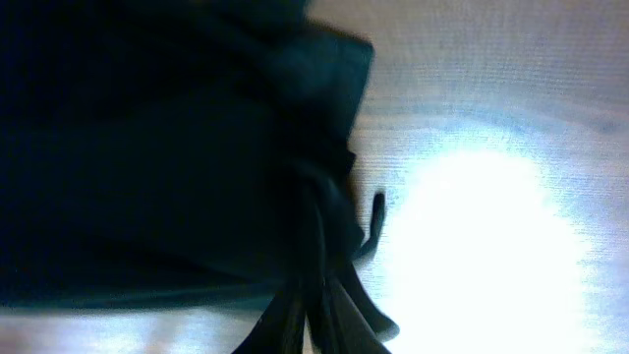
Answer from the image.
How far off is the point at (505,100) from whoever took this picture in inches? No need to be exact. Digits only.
8
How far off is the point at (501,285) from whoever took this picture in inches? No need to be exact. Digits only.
10
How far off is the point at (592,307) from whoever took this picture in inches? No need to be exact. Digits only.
10
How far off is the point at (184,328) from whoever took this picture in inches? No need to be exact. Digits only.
12
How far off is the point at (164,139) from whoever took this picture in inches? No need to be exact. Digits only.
9
